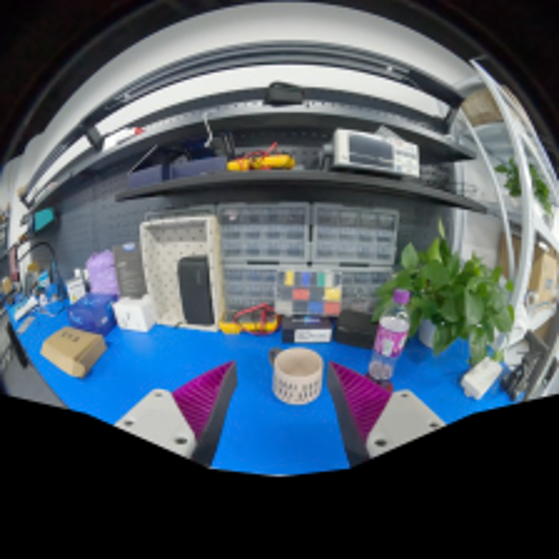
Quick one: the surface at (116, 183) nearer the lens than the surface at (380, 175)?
no

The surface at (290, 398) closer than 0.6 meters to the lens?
yes

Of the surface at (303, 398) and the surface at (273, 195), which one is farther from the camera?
the surface at (273, 195)

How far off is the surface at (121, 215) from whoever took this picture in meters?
0.803 meters

